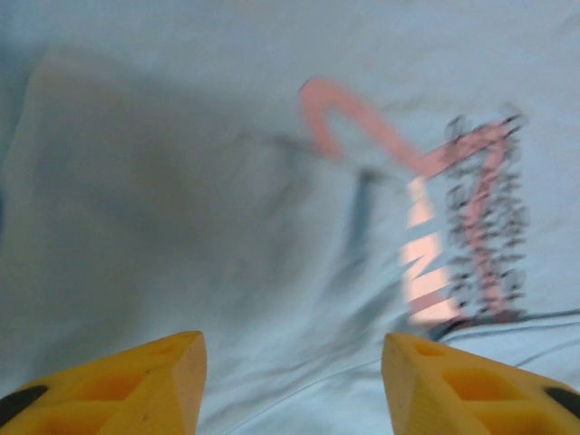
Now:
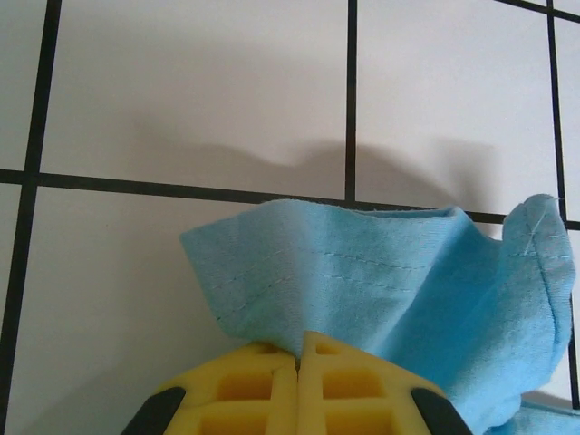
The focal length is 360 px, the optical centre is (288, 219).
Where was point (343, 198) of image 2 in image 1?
out of view
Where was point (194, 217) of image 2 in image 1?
out of view
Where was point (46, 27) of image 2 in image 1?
out of view
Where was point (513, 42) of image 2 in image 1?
out of view
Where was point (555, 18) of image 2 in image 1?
out of view
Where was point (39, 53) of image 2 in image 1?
out of view
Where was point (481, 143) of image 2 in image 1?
out of view
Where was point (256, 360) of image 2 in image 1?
on the gripper
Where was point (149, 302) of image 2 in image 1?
out of view
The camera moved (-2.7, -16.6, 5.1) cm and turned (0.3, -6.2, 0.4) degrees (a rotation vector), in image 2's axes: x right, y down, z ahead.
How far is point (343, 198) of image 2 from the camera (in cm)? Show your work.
Match in image 1: out of view, so can't triangulate
Estimated depth ≈ 12.6 cm
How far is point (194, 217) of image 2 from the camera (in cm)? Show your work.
Match in image 1: out of view, so can't triangulate
Estimated depth ≈ 11.2 cm
